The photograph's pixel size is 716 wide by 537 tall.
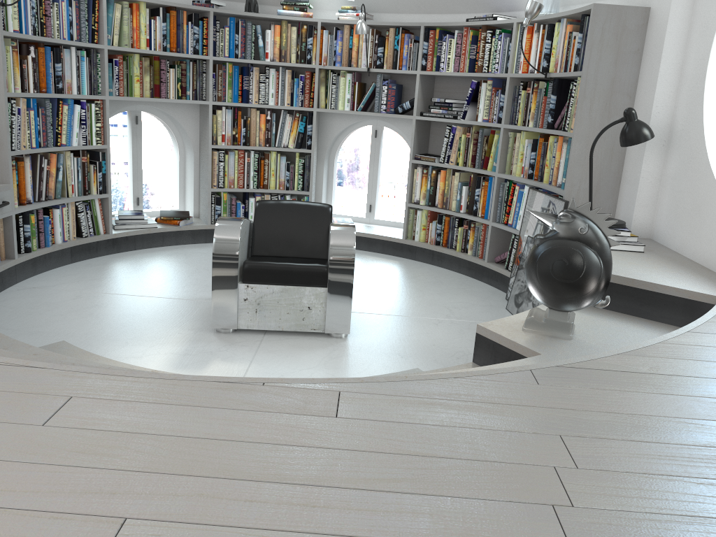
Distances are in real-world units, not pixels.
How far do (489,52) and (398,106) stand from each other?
96cm

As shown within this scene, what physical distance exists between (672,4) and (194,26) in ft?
12.1

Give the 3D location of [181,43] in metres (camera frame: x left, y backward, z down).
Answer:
(1.49, -5.23, -1.74)

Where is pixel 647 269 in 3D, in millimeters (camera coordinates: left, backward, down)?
(-1408, -3018, 96)

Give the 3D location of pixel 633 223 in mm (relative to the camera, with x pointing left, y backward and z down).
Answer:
(-1678, -3769, -161)

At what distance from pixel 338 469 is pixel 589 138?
328 cm

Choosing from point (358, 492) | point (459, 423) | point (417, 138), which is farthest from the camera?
point (417, 138)

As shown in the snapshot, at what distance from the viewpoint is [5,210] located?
408 centimetres

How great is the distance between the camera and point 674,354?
1.96 metres

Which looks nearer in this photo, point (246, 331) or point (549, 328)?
point (549, 328)

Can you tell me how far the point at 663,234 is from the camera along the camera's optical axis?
143 inches

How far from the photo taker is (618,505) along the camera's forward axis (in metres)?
1.18

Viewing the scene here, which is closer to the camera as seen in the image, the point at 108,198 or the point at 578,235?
the point at 578,235

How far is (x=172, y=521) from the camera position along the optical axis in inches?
41.4

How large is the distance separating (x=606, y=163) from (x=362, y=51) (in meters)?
2.50

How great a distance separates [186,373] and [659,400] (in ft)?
7.38

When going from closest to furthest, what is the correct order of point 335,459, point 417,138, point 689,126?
point 335,459 < point 689,126 < point 417,138

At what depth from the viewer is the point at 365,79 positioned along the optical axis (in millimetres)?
5834

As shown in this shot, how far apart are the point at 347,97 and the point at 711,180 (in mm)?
3292

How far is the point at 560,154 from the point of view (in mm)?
4266

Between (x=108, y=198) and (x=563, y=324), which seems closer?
(x=563, y=324)

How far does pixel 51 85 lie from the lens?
4.45 meters

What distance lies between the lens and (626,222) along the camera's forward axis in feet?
12.6
